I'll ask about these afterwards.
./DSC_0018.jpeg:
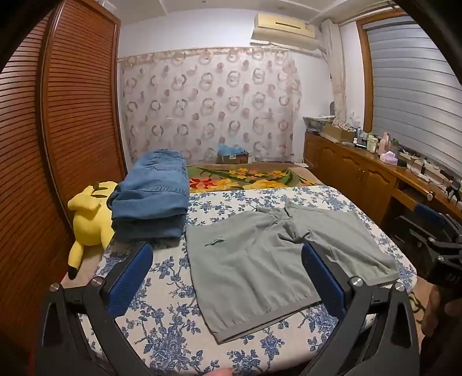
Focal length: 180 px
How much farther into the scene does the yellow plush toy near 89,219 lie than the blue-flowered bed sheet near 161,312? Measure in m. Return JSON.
{"estimate_m": 0.294}
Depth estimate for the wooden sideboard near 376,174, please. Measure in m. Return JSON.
{"estimate_m": 1.006}
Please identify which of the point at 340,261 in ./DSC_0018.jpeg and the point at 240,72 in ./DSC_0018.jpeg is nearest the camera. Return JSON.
{"estimate": "point at 340,261 in ./DSC_0018.jpeg"}
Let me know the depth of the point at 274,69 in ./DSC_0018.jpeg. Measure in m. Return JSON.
{"estimate_m": 1.672}
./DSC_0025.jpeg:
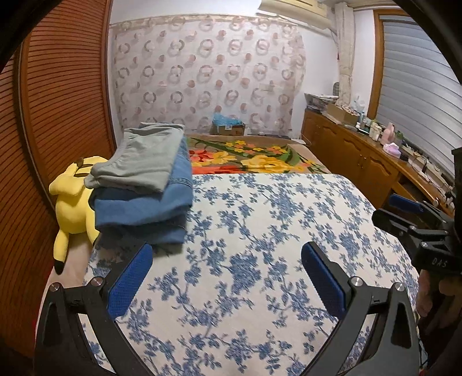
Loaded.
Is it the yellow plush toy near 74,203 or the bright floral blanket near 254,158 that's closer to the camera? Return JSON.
{"estimate": "yellow plush toy"}
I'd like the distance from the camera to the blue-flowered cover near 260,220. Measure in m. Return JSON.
{"estimate_m": 0.331}
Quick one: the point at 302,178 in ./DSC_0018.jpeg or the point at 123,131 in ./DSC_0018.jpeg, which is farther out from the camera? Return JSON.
{"estimate": "point at 123,131 in ./DSC_0018.jpeg"}
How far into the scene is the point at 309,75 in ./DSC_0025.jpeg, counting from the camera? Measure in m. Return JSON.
{"estimate_m": 1.577}
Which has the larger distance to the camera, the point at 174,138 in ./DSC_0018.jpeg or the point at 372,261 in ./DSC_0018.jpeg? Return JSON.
{"estimate": "point at 174,138 in ./DSC_0018.jpeg"}
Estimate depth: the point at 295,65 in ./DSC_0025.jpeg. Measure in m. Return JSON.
{"estimate_m": 1.518}
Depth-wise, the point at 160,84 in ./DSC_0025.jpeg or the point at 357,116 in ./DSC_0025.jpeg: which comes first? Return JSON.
{"estimate": "point at 357,116 in ./DSC_0025.jpeg"}
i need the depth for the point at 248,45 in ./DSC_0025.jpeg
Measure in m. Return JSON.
{"estimate_m": 1.380}
